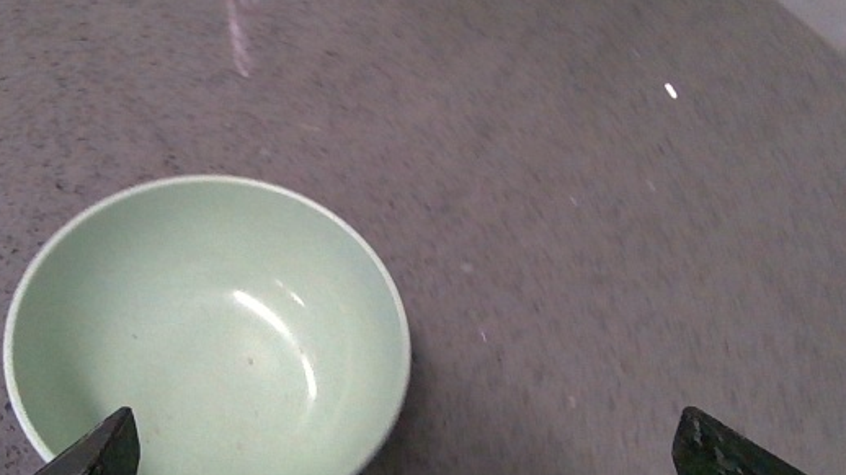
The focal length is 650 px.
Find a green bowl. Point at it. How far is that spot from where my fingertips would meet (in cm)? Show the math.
Where the fingertips would meet: at (391, 424), depth ≈ 10.0 cm
Green bowl: at (214, 304), depth ≈ 28.2 cm
Forward = object depth - fingertip depth = 28.2 - 10.0 = 18.2 cm
Right of the fingertips ≈ -6.2 cm
Down from the fingertips ≈ -1.1 cm
Straight-line distance = sqrt(forward^2 + right^2 + down^2) = sqrt(18.2^2 + (-6.2)^2 + (-1.1)^2) = 19.3 cm
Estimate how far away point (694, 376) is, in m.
0.31
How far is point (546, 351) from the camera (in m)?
0.31
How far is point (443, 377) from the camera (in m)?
0.30
